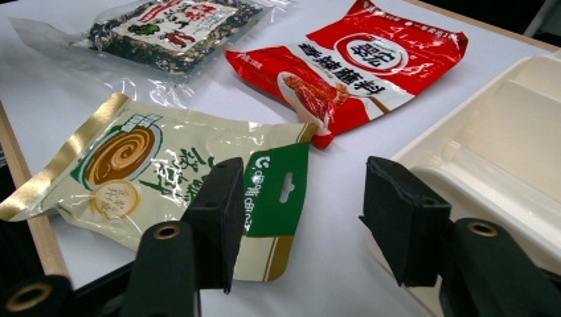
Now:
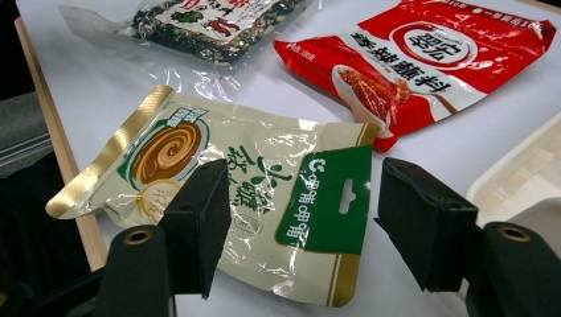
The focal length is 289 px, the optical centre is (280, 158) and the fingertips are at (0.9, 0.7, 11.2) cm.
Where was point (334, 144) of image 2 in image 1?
[278, 143]
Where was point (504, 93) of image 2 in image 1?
[430, 94]
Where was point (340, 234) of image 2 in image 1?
[279, 220]
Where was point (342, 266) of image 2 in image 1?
[277, 246]
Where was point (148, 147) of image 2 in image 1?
[102, 151]
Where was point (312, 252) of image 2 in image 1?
[255, 237]
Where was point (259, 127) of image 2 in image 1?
[211, 130]
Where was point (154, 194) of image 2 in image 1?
[106, 193]
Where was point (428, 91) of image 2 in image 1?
[364, 94]
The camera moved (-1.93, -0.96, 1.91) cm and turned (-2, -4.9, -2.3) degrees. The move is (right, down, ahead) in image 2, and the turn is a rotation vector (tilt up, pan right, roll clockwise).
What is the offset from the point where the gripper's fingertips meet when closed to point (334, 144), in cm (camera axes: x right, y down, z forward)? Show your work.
Same point in image 1: (278, 143)
Lens distortion: small
With the camera's turn undone = (278, 143) rotated by (2, 4.9, 2.3) degrees = (304, 133)
Parallax in x = 304 - 334 = -30 px
Pixels from centre = 304 - 280 = 24 px
Depth = (focal length * move right - pixels from centre * move ahead) / parallax = (289 * (-1.93) - 24 * 1.91) / (-30) = (-557.77 - 45.84) / (-30) = -603.61 / (-30) = 20.1 cm
Right of the camera = (x - centre x) * depth / focal length = (334 - 280) * 20.1 / 289 = 3.8 cm
Down from the camera = (y - centre y) * depth / focal length = (144 - 158) * 20.1 / 289 = -1.0 cm
From the fingertips = (right, down, depth) - fingertips = (3.8, -1.0, 20.1) - (0.9, 0.7, 11.2) = (2.9, -1.7, 8.9) cm
Between the fingers? no
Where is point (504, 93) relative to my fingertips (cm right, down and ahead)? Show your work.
Same point in image 1: (430, 94)
Lens distortion: small
With the camera's turn undone = (430, 94) rotated by (2, 4.9, 2.3) degrees = (467, 87)
Parallax in x = 467 - 504 = -37 px
Pixels from centre = 467 - 280 = 187 px
Depth = (focal length * move right - pixels from centre * move ahead) / parallax = (289 * (-1.93) - 187 * 1.91) / (-37) = (-557.77 - 357.17) / (-37) = -914.94 / (-37) = 24.7 cm
Right of the camera: about 19.5 cm
Down from the camera: about -5.7 cm
From the fingertips = (right, down, depth) - fingertips = (19.5, -5.7, 24.7) - (0.9, 0.7, 11.2) = (18.6, -6.4, 13.5) cm
Between the fingers? no
